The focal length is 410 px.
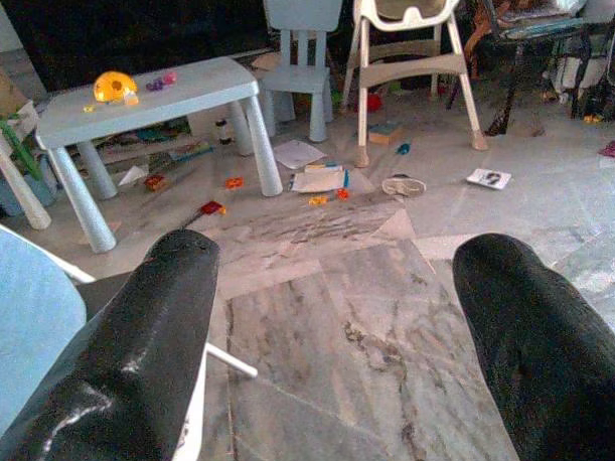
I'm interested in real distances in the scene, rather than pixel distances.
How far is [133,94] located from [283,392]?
1064mm

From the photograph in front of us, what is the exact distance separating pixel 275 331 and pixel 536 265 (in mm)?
1049

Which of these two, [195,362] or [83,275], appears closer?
[195,362]

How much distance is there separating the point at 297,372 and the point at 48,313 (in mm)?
567

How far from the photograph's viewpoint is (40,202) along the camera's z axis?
168.4 cm

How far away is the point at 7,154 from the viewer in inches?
61.00

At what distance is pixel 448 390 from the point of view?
89.7 cm

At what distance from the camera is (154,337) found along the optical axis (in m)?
0.065

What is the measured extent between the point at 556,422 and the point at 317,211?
1445 millimetres

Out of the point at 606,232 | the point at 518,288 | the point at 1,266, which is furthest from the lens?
the point at 606,232

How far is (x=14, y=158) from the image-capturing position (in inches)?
63.53

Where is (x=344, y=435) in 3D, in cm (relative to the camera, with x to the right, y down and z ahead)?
(7.9, 42.7, 85.2)

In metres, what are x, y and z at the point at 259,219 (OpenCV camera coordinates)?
(-0.173, -0.037, 1.507)

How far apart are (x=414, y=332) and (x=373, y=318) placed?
10.9 centimetres

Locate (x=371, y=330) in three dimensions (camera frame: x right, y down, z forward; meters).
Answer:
(0.166, 0.257, 1.049)

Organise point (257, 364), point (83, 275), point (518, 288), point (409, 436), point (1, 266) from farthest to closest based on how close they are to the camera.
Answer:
1. point (257, 364)
2. point (409, 436)
3. point (83, 275)
4. point (1, 266)
5. point (518, 288)

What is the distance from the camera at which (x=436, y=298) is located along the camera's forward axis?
3.629ft

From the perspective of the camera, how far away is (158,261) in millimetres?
82

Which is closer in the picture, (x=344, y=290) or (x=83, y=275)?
(x=83, y=275)

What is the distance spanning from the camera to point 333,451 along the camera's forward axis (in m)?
0.829

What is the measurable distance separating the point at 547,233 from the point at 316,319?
0.774 metres

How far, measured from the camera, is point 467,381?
0.906 metres

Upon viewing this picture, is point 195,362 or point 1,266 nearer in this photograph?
point 195,362
